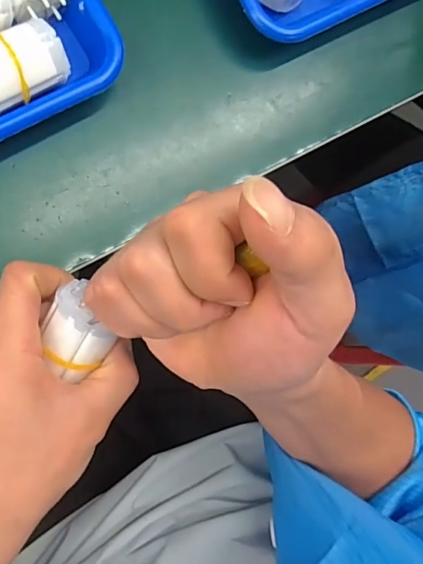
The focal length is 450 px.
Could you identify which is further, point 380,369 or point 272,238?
point 380,369

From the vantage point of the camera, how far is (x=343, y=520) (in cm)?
27.3

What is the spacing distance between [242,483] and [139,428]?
105 millimetres

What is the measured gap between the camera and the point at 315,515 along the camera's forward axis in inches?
11.42

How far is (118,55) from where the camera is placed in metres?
0.274

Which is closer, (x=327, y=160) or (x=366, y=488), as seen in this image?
(x=366, y=488)

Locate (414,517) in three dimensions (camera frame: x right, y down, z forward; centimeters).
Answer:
(11.9, 14.1, 29.8)

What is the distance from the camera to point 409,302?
2.237 feet

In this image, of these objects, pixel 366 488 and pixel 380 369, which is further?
pixel 380 369

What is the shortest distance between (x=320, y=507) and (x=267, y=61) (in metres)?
0.302

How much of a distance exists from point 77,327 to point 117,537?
22.6 centimetres

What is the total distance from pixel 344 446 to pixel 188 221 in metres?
0.204

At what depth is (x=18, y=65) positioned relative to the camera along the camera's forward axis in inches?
9.35

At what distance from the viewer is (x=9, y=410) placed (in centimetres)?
19.6

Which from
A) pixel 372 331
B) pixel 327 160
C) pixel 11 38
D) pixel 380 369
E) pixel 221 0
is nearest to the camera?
pixel 11 38

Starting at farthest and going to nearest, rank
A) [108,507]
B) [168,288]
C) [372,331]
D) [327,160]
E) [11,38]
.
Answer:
[372,331]
[327,160]
[108,507]
[11,38]
[168,288]

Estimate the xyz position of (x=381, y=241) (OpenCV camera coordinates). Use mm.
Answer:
(223, -56, 638)

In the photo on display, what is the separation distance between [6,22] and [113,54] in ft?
0.214

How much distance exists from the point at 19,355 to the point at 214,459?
25.4 centimetres

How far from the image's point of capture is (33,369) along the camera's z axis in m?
0.203

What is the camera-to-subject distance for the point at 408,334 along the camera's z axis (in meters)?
0.773

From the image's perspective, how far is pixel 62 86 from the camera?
26.5cm

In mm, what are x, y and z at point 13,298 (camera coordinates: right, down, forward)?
(-95, 8, 207)
